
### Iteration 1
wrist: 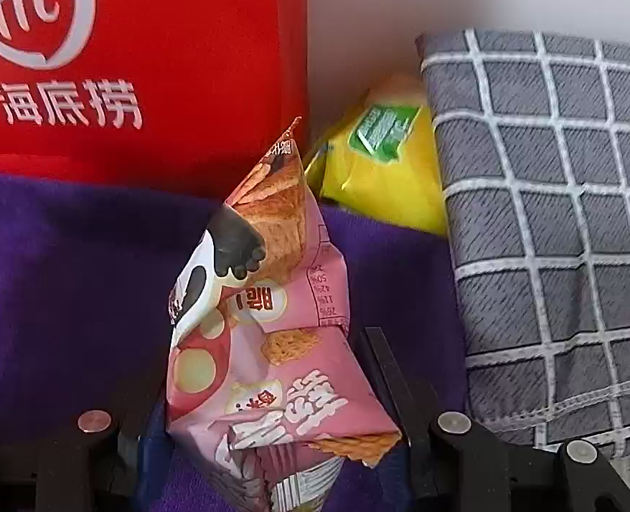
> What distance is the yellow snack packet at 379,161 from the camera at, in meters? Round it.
roughly 0.22 meters
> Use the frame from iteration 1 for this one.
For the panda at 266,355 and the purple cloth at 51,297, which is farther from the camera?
the purple cloth

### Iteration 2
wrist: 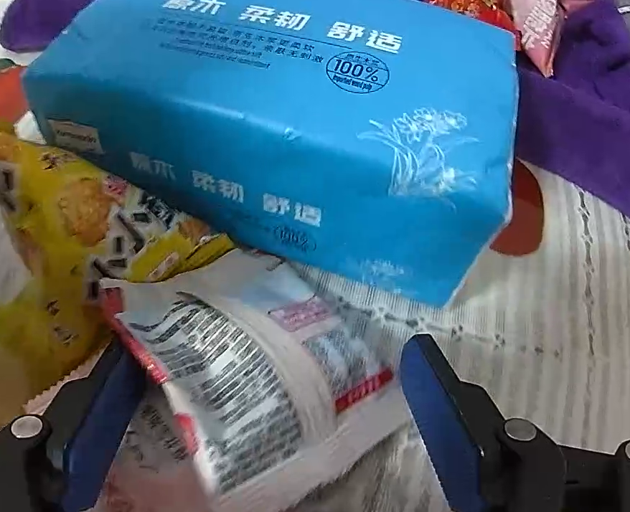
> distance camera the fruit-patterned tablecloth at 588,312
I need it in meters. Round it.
roughly 0.14 meters
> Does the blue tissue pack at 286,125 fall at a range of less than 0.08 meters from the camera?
no

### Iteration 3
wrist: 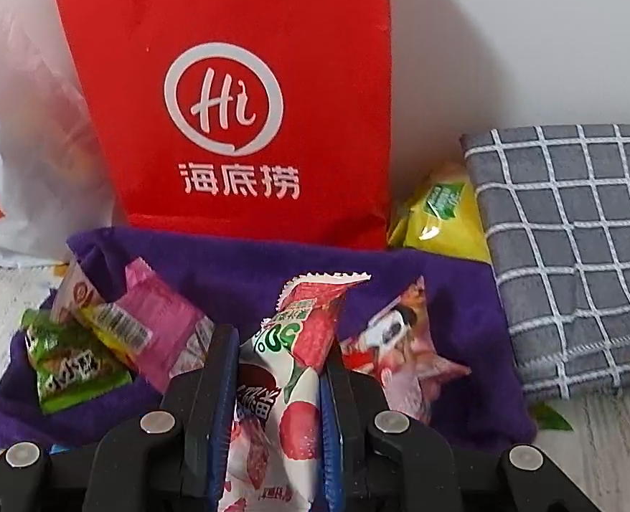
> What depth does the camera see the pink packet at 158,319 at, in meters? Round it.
roughly 0.26 meters
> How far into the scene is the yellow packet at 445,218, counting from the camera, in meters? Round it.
roughly 0.34 meters

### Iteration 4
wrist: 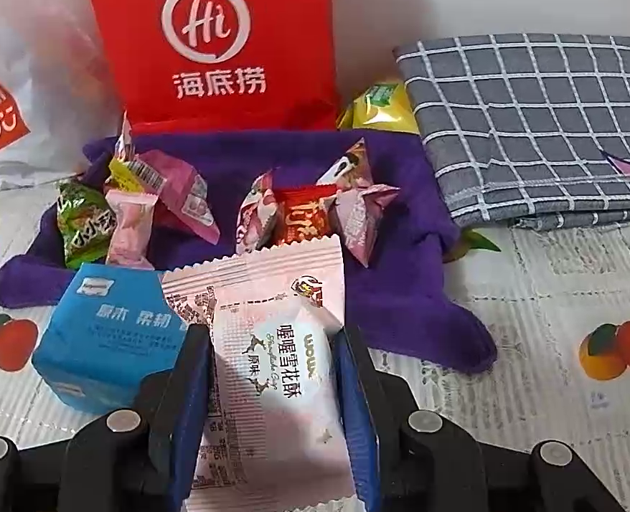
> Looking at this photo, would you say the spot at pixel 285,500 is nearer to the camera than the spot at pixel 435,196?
yes
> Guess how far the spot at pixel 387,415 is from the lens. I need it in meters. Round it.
roughly 0.08 meters
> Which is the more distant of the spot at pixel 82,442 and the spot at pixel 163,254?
the spot at pixel 163,254
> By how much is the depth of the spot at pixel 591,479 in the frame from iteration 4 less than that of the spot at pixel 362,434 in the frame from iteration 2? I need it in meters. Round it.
0.05 meters
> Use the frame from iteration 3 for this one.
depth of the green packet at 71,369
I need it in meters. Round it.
roughly 0.26 meters
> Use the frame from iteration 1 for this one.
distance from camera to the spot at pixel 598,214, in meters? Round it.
roughly 0.20 meters
